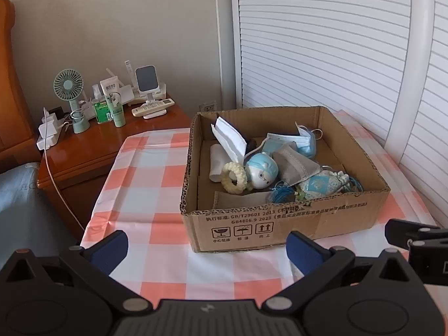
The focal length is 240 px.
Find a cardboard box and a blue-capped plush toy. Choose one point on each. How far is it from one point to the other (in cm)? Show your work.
Cardboard box: pixel (214, 230), depth ~ 26.6 cm
Blue-capped plush toy: pixel (261, 168), depth ~ 32.4 cm
Gap in the image plane ~ 9.6 cm
Depth gap = 32.4 - 26.6 = 5.8 cm
Straight-line distance = sqrt(gap in the image plane**2 + depth gap**2) = sqrt(9.6**2 + 5.8**2) = 11.2 cm
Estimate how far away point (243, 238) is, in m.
0.279
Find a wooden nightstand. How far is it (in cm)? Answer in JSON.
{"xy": [81, 159], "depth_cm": 59.9}
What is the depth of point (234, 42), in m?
0.950
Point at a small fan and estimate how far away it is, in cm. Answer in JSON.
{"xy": [67, 82], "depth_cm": 64.0}
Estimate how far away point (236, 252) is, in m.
0.296
